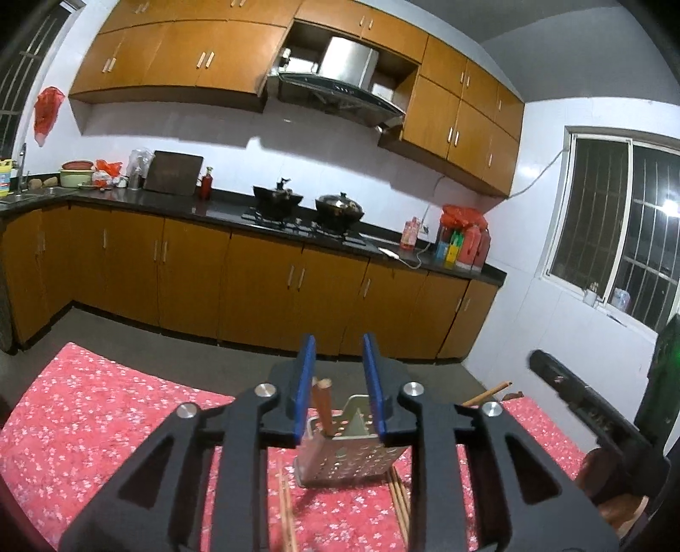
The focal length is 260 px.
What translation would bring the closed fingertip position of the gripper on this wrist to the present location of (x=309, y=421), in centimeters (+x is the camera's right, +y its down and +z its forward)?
(-3.5, 14.0, 15.0)

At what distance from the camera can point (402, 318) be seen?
165.2 cm

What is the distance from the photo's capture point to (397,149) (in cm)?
172.8

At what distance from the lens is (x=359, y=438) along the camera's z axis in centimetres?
23.8

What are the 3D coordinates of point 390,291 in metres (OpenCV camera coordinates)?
(0.310, 0.087, 1.557)

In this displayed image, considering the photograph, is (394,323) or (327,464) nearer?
(327,464)

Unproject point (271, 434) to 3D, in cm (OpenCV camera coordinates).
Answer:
(-2.0, 4.6, 6.4)

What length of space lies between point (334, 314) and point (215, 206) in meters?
0.990

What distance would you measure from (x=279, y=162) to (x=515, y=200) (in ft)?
6.199

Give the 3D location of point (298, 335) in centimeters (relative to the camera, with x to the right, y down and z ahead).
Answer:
(-23.9, 35.0, 152.3)

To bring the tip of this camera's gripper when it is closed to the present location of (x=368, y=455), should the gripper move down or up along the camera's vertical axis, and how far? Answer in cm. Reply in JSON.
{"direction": "down", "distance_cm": 18.3}

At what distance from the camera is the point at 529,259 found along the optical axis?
5.177 feet

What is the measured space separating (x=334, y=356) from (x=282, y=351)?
0.344 metres

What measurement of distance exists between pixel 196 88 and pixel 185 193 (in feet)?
2.409

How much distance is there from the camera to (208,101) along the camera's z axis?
1316mm

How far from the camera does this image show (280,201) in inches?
55.19

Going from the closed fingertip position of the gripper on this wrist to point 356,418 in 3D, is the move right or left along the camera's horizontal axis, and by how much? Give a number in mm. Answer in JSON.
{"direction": "right", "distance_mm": 23}

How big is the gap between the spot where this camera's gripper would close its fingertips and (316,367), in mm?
1523

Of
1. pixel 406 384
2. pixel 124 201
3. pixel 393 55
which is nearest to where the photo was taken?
pixel 406 384

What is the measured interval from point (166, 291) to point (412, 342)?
1.617 meters

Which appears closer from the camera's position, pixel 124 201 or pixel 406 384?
pixel 406 384

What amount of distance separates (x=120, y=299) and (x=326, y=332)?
1.306m

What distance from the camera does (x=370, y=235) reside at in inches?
78.32

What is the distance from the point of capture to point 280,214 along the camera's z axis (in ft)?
4.822

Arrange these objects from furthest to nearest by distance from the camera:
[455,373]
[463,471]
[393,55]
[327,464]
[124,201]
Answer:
[455,373] > [393,55] > [124,201] > [463,471] > [327,464]

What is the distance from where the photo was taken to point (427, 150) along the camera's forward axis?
1524mm
